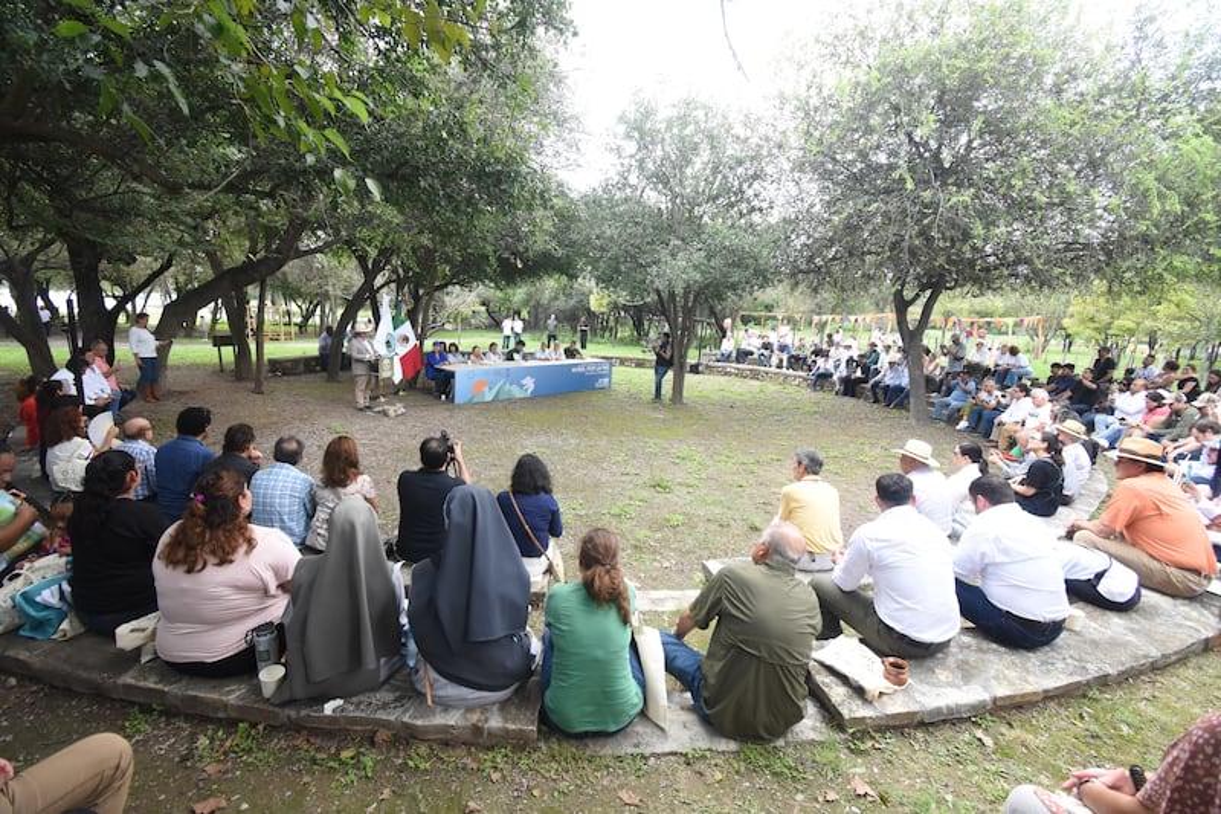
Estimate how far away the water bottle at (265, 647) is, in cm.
281.6
